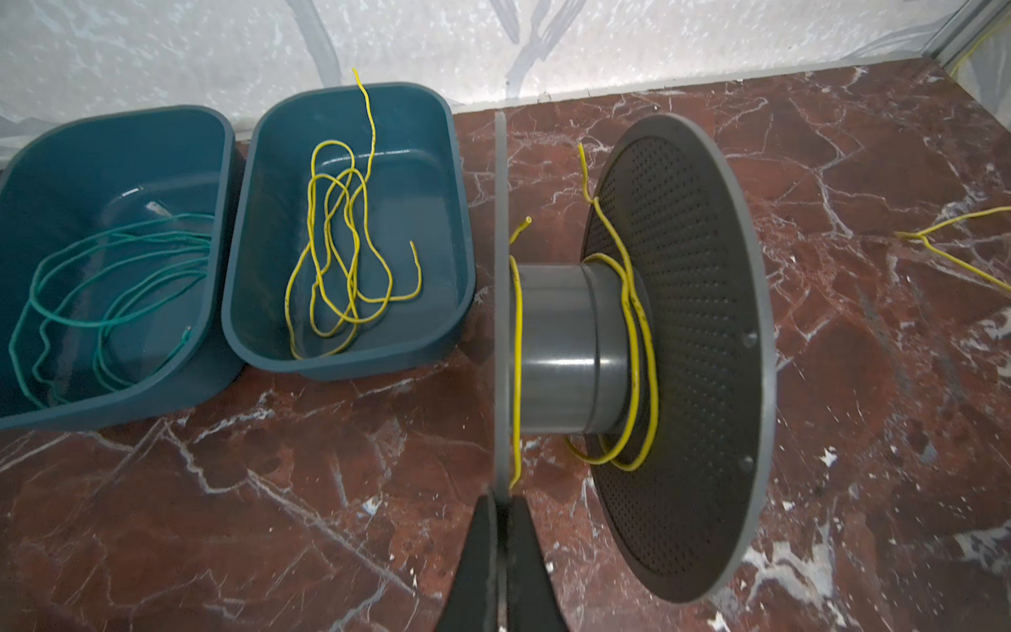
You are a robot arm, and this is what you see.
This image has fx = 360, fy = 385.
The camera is 27 cm above the tabletop.
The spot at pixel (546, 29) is 5 cm above the tabletop.
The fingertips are 17 cm off the tabletop.
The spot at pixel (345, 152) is 2 cm above the tabletop.
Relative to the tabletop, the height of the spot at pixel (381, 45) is 5 cm.
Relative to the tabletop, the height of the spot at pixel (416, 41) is 5 cm.
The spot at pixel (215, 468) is 0 cm above the tabletop.
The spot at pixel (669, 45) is 2 cm above the tabletop.
